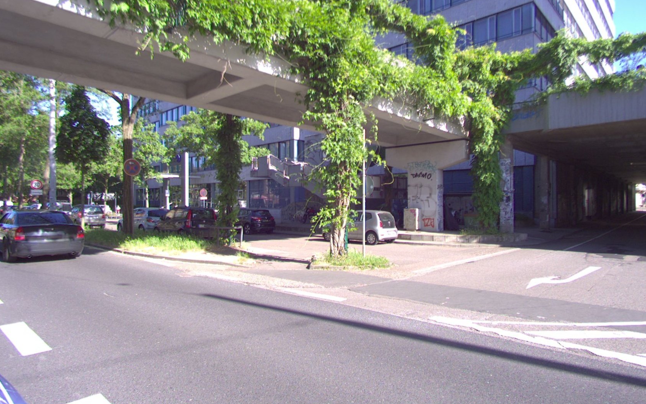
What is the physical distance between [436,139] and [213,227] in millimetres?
11722

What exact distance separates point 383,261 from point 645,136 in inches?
706

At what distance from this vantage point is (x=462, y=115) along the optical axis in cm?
1628

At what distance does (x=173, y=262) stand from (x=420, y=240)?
36.3 feet

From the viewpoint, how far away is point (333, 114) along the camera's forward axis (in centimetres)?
1003

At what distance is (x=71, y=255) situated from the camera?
1014 centimetres

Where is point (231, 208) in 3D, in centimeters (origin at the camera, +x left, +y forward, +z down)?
(338, 1397, 24)

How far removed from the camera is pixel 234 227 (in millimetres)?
14331

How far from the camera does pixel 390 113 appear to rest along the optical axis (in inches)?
531

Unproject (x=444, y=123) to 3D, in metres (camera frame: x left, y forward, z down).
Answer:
(-5.15, 16.56, -3.22)

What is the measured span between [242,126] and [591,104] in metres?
13.9

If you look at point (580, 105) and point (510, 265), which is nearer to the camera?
point (510, 265)

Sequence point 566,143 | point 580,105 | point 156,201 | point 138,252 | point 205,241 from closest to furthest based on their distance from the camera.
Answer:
point 138,252, point 205,241, point 580,105, point 566,143, point 156,201

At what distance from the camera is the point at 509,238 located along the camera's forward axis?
1776cm

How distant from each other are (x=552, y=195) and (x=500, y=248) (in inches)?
577

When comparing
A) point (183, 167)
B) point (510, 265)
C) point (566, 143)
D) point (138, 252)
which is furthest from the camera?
point (183, 167)

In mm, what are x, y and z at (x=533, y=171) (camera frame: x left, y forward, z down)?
(-14802, 27720, -2096)

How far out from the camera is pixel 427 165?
1945cm

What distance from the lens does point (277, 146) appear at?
40.7m

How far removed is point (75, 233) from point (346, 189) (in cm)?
753

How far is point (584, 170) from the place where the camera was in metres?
35.6

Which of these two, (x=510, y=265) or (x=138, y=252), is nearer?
(x=510, y=265)

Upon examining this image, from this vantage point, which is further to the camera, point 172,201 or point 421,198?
point 172,201
